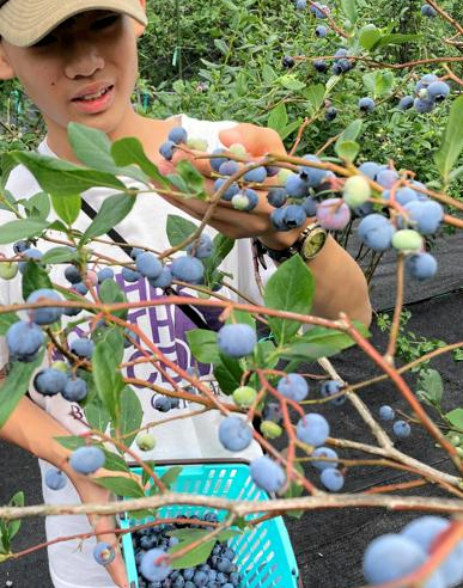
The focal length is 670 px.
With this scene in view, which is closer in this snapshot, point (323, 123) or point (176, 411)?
point (176, 411)

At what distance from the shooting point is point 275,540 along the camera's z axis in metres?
1.28

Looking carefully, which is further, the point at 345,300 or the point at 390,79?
the point at 390,79

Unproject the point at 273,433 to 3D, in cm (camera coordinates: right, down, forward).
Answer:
(3, 11, 54)

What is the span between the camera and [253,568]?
54.7 inches

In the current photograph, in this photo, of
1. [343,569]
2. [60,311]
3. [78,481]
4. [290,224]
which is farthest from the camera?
[343,569]

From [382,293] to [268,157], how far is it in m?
3.49

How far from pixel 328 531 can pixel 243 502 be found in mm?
2107

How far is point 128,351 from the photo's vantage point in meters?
1.18

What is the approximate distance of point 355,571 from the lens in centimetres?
221

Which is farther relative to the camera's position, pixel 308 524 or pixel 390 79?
pixel 308 524

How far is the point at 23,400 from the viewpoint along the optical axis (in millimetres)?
1178

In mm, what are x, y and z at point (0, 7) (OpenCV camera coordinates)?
(-346, -428, 1023)

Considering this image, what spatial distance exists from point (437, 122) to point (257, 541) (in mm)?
1836

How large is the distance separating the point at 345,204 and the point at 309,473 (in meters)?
2.10

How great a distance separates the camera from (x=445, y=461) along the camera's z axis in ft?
8.58

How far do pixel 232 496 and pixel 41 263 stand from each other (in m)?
0.93

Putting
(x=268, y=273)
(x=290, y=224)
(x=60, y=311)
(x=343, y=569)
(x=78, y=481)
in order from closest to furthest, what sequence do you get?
(x=60, y=311) < (x=290, y=224) < (x=78, y=481) < (x=268, y=273) < (x=343, y=569)

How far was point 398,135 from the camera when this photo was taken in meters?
2.49

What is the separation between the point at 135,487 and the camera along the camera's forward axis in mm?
728

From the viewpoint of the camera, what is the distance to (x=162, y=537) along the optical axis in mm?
1261

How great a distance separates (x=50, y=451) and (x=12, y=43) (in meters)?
0.61

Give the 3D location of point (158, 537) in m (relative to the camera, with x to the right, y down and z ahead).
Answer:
(-0.14, 0.46, 1.25)
